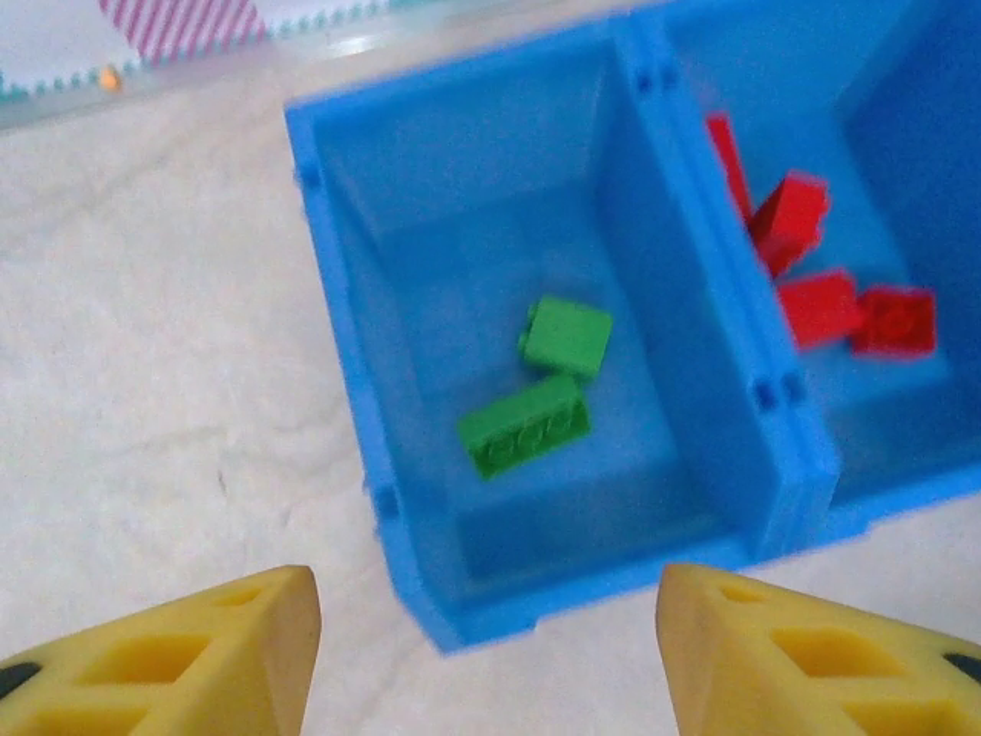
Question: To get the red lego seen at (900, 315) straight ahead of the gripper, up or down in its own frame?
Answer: Down.

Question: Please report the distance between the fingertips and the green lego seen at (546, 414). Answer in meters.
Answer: 0.212 meters.

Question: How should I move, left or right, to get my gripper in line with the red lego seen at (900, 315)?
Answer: Right.

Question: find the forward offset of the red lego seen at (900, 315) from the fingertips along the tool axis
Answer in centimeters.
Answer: 21.8 centimeters.

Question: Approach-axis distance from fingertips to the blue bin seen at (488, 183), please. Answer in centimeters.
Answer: 27.5 centimeters.

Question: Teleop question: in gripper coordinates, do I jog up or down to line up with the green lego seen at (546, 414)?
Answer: Down.

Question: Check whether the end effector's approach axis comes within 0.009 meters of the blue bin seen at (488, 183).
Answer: No.

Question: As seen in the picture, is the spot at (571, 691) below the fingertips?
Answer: Yes.

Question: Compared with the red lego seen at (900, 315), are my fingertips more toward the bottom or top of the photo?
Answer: Bottom.

